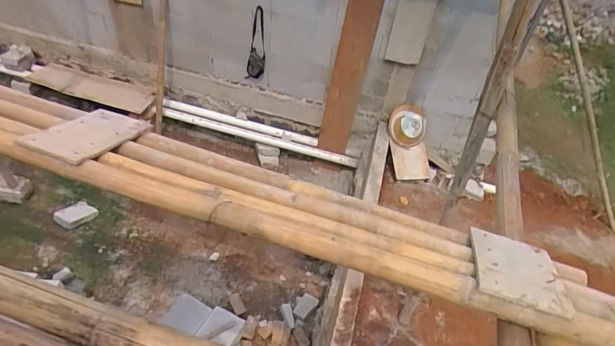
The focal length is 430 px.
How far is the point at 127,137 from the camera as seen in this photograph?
116.1 centimetres

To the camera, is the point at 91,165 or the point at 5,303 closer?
the point at 5,303

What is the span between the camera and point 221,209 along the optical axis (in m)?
0.919

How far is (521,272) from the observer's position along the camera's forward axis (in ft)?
2.921

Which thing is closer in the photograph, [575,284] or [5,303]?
[5,303]

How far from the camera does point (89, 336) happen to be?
2.095 ft

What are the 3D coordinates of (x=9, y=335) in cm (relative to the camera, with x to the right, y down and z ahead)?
(-42.9, 23.4, 61.7)

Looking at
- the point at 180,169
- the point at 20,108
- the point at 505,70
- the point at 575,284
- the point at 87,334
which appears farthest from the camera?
the point at 505,70

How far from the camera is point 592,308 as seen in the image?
84.7cm

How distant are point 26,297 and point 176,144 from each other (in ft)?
1.962

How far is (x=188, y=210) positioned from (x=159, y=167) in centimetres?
20.5

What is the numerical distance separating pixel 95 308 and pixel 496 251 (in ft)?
2.603

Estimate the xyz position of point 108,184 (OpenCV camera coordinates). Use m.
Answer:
(-0.450, 0.025, 0.966)

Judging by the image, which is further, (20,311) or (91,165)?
(91,165)

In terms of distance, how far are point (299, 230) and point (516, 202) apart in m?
0.720

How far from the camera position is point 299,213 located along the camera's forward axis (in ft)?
3.110

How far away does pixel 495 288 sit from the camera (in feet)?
2.698

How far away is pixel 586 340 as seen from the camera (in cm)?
80.0

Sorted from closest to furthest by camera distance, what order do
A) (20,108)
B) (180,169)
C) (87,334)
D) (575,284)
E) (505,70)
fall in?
(87,334) → (575,284) → (180,169) → (20,108) → (505,70)

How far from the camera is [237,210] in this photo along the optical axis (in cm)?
93.4

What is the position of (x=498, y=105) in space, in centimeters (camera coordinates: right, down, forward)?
(75.0, -26.5, 168.0)

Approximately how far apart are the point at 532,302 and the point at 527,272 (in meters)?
0.112

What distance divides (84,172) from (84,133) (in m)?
0.203
